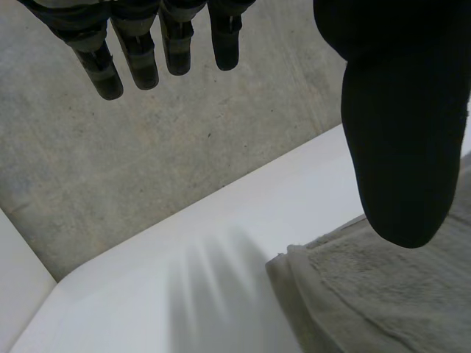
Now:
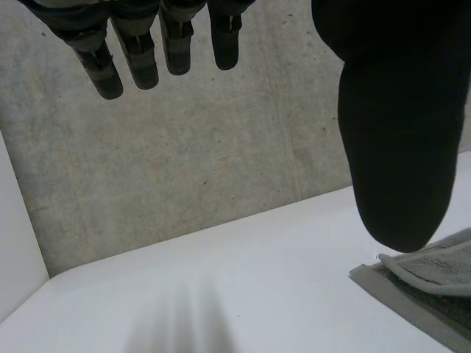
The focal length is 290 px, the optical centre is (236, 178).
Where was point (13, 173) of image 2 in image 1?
out of view
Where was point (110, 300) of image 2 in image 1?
[135, 299]
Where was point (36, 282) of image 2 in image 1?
[42, 290]
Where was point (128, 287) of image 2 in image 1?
[153, 277]
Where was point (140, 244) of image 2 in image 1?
[151, 222]
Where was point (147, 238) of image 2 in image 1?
[157, 213]
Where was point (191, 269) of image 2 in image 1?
[225, 238]
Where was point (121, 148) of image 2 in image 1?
[98, 113]
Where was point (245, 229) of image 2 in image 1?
[271, 178]
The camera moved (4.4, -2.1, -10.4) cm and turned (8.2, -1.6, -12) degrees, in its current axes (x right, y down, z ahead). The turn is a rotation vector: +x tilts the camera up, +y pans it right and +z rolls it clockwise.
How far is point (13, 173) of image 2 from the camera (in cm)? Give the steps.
In image 1: out of view, so can't triangulate
Depth by eye ≈ 56.7 cm
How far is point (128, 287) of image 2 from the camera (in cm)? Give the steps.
In image 1: (153, 277)
Lens distortion: small
With the camera's turn undone = (153, 277) rotated by (-8.2, 1.6, 12) degrees = (133, 304)
Disparity in y = 304 − 287 = 17 px
Pixels from centre = 304 − 178 = 126 px
Depth = (focal length × move down − pixels from centre × move ahead) / disparity = (290 × (-2.1) − 126 × (-10.4)) / 17 = (-609 − (-1310.4)) / 17 = 701.4 / 17 = 41.3 cm
